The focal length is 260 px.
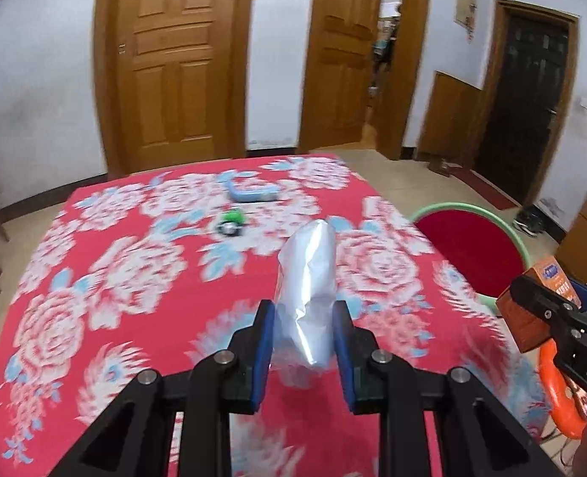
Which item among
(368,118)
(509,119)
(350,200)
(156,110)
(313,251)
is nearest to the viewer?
(313,251)

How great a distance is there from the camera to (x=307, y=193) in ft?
1.25

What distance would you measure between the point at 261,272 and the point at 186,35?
1737 mm

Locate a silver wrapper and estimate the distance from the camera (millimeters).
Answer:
(309, 287), 109 millimeters

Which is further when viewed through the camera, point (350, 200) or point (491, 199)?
point (491, 199)

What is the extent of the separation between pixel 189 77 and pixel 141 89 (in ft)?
1.09

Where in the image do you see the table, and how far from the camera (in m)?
(96, 300), 0.201 m

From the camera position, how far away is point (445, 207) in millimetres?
422

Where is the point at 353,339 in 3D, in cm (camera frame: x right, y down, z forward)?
(2.0, 3.4, 8.2)

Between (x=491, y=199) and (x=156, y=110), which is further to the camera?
(x=491, y=199)

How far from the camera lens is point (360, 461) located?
11.8cm

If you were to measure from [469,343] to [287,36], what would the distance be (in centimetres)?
168.6

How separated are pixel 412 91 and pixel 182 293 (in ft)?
7.10

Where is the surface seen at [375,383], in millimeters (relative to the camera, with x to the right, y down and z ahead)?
(23, 42, 65)

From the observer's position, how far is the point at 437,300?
0.23 meters

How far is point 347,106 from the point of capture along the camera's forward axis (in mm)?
2023

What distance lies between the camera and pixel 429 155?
2136mm

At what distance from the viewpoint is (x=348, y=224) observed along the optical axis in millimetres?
324

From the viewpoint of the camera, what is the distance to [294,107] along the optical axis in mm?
1555
